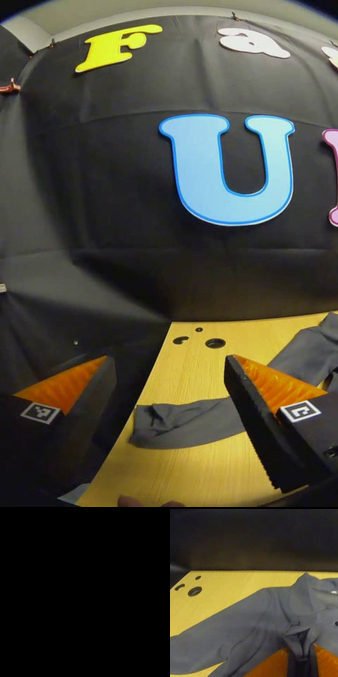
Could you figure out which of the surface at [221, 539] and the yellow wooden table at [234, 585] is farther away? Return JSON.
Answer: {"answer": "yellow wooden table at [234, 585]"}
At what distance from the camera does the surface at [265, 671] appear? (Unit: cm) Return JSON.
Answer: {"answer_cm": 10}
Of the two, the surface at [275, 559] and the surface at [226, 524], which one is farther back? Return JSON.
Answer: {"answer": "surface at [275, 559]"}
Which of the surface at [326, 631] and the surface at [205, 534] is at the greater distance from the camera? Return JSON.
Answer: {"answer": "surface at [205, 534]"}
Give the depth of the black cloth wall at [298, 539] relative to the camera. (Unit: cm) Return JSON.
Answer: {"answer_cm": 32}
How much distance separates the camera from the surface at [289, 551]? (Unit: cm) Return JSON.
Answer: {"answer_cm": 36}
